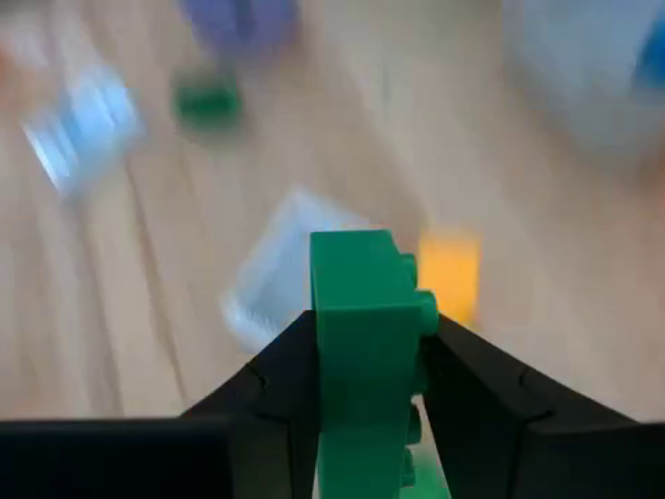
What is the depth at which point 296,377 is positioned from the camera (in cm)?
7.0

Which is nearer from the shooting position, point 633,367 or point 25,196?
point 633,367

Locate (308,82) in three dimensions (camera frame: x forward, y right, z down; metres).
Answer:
(0.347, -0.018, -0.128)

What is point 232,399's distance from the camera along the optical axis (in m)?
0.06

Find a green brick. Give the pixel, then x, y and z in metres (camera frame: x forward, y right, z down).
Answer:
(364, 332), at (0.082, 0.006, 0.015)

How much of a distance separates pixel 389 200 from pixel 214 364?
0.512 feet

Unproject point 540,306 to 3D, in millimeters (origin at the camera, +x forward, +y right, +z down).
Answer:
(249, 115, 32)

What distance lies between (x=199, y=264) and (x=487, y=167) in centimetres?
20.6

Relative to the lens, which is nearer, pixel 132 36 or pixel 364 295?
pixel 364 295

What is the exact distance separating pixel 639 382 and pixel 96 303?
348 mm

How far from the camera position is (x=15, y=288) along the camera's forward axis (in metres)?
0.36

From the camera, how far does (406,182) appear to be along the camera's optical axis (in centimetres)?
29.6

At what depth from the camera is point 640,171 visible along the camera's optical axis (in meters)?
0.26

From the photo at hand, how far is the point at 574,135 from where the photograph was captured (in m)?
0.26

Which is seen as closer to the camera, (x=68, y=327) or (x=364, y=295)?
(x=364, y=295)

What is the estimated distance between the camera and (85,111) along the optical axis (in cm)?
37.7

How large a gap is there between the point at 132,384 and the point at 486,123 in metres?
0.29

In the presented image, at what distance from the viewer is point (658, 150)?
0.794ft
